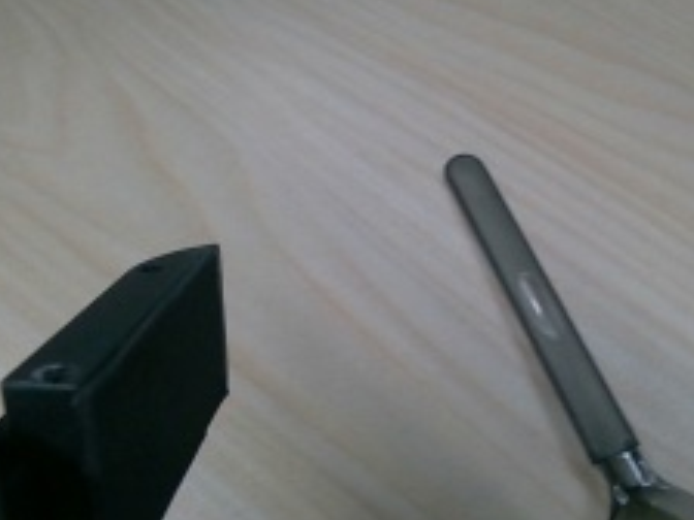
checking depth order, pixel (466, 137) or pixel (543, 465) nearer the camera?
pixel (543, 465)

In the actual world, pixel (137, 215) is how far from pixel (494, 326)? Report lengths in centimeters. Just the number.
9.3

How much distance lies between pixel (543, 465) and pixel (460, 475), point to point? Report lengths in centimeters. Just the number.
1.8

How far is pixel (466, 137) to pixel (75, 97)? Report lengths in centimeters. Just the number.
10.8

